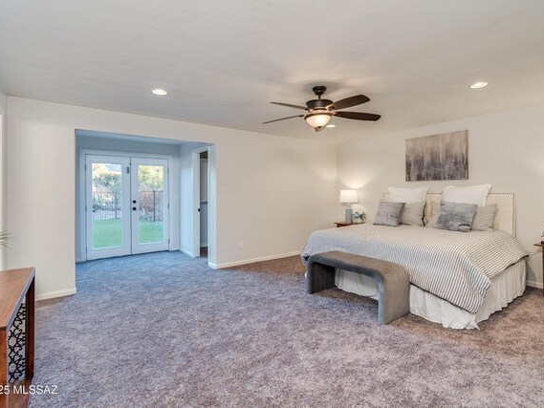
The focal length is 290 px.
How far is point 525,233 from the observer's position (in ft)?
12.3

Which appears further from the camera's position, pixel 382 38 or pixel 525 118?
pixel 525 118

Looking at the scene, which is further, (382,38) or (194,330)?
(194,330)

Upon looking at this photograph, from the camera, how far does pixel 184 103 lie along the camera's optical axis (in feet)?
11.8

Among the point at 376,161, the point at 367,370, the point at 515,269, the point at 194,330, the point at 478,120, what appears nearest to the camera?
the point at 367,370

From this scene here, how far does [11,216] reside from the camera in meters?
3.40

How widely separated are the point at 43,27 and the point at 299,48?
1720 millimetres

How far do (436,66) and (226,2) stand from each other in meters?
1.86

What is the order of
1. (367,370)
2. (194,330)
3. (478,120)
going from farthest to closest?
(478,120)
(194,330)
(367,370)

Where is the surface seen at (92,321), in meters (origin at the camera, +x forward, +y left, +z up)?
(2.92, 1.74, -1.14)

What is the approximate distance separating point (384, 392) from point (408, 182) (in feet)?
12.7

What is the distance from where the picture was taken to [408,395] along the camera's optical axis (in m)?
1.79

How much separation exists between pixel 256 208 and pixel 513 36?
13.2ft

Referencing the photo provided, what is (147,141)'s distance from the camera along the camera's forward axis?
600 centimetres

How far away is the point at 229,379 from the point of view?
198 cm

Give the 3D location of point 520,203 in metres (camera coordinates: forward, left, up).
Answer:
(3.77, -3.27, 0.01)

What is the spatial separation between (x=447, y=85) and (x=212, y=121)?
122 inches

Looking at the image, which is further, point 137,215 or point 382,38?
point 137,215

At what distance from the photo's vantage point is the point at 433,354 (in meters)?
2.22

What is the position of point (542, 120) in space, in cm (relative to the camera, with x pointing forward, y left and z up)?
(355, -336, 103)

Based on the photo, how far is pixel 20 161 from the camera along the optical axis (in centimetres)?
343

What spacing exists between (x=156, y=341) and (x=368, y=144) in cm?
480

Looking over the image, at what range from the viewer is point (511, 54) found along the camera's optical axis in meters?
2.27
